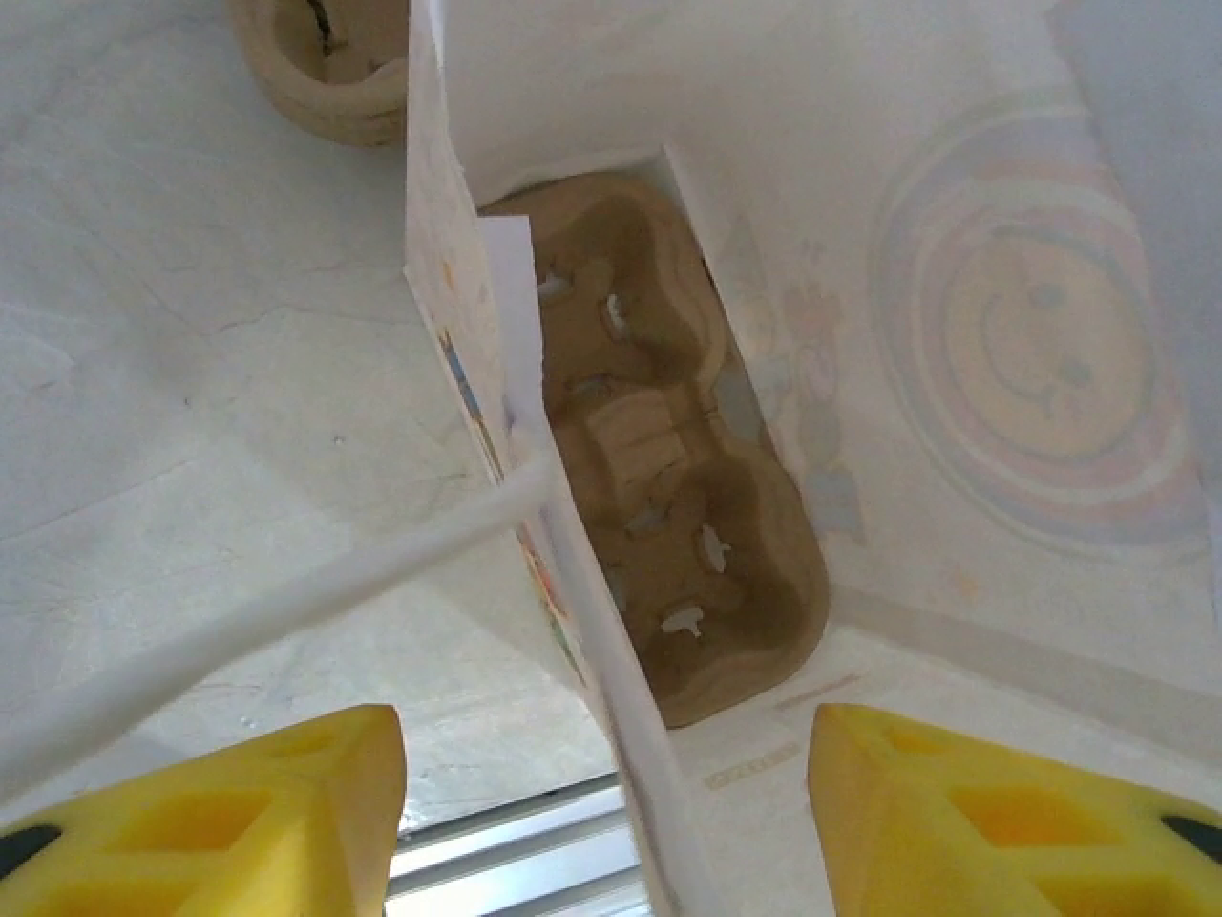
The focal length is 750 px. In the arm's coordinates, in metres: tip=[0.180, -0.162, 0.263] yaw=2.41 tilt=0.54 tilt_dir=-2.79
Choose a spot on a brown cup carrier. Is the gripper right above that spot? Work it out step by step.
Brown cup carrier: pixel (690, 507)
Going straight down, the gripper lands at: (448, 553)
Offset right in the picture: about 0.099 m
Offset up in the picture: about 0.020 m
Picture right, in the arm's axes = (cos(yaw), sin(yaw)) = (cos(2.41), sin(2.41)) = (-0.744, 0.668)
Picture up, in the arm's axes = (-sin(yaw), cos(yaw)) = (-0.668, -0.744)
Move = offset right * picture right + offset up * picture up = 0.099 * (-0.744, 0.668) + 0.020 * (-0.668, -0.744) = (-0.087, 0.051) m
New position = tip + move = (0.180, -0.162) + (-0.087, 0.051) = (0.093, -0.111) m
Length of the move = sqrt((-0.087)^2 + 0.051^2) = 0.101 m
Lined up (within 0.02 m)? 0.101 >= 0.02, so no
